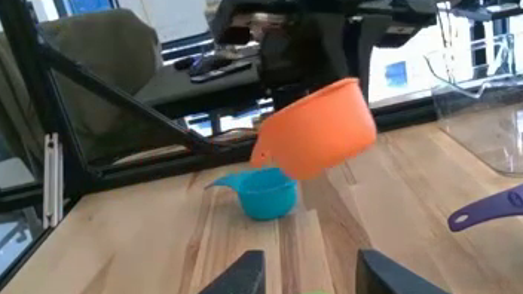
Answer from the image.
Q: Measuring each object's horizontal distance from the right edge of the image, which is farther, the light blue cup or the handle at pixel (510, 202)?
A: the light blue cup
Q: From the camera's view, which of right or left makes the statement 'the light blue cup lies to the ___ of the handle' true?
A: left
